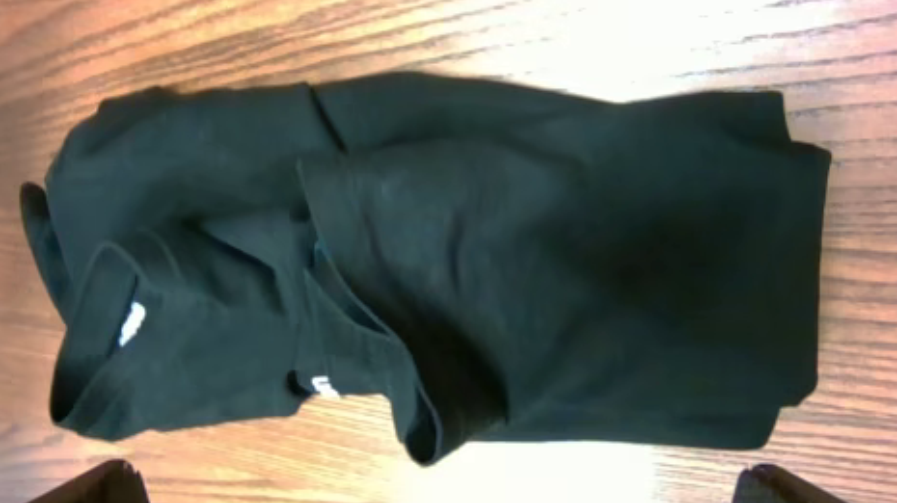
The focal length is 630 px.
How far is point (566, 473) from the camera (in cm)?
31.0
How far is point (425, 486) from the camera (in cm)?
34.4
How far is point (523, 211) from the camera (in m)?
0.251
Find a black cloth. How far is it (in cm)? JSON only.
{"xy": [514, 257], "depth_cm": 25.4}
